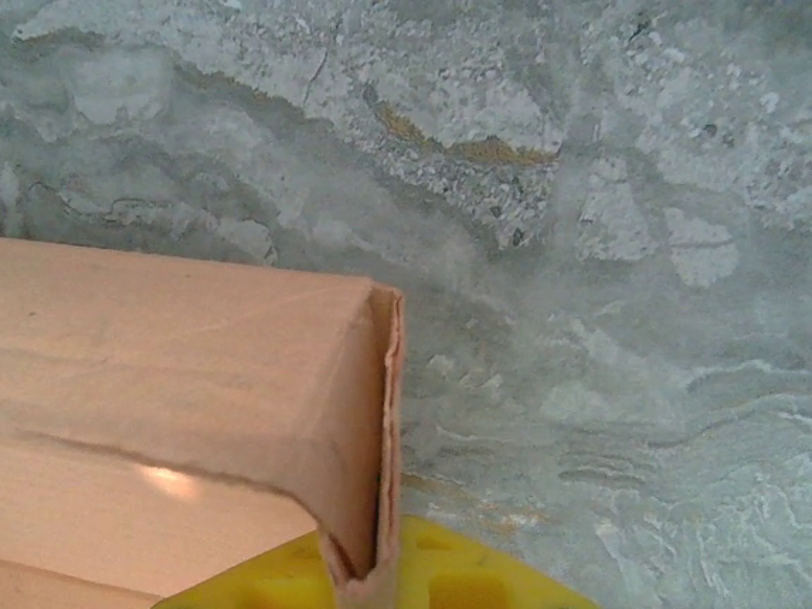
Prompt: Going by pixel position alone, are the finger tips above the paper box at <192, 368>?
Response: no

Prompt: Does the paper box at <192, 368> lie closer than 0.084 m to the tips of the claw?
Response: yes

